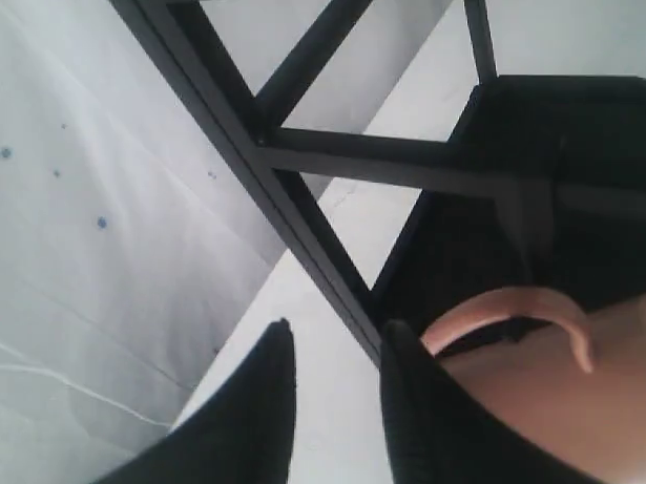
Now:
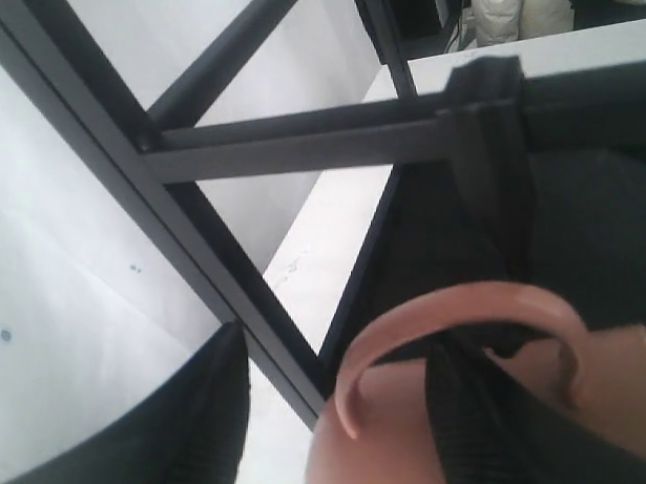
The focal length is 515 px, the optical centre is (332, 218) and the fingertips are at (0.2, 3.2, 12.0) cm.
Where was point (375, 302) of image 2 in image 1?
[421, 258]
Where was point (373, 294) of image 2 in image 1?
[420, 250]
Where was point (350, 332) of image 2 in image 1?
[399, 276]
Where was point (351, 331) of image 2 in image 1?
[400, 275]
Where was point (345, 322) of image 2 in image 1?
[393, 266]
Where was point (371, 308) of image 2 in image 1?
[417, 260]
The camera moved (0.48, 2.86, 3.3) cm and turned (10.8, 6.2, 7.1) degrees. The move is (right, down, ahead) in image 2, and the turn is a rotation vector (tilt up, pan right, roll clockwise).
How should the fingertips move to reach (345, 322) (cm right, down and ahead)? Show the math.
Match in image 1: (393, 266)
Lens distortion: small
Corrected for the turn = (393, 266) rotated by (-10.8, -6.2, -7.1) degrees = (350, 361)
Parallax in y = 361 - 322 = 39 px
Pixels from centre = 361 - 218 = 143 px
Depth = (focal length * move down - pixels from centre * move ahead) / parallax = (515 * 2.86 - 143 * 3.3) / 39 = (1472.9 - 471.9) / 39 = 1001 / 39 = 25.7 cm
Right of the camera = (x - centre x) * depth / focal length = (345 - 332) * 25.7 / 515 = 0.6 cm
Down from the camera = (y - centre y) * depth / focal length = (322 - 218) * 25.7 / 515 = 5.2 cm
From the fingertips = (right, down, depth) - fingertips = (0.6, 5.2, 25.7) - (0.2, 3.2, 12.0) = (0.4, 2.0, 13.7) cm
Between the fingers? no
